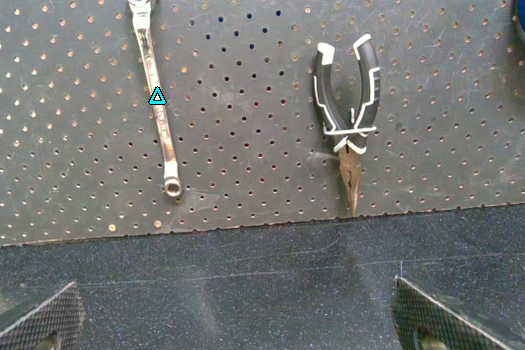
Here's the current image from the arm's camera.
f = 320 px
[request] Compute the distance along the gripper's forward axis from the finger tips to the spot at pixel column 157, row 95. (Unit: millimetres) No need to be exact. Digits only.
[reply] 225
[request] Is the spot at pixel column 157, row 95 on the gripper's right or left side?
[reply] left
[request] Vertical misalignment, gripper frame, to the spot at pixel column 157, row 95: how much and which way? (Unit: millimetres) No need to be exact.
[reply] up by 12
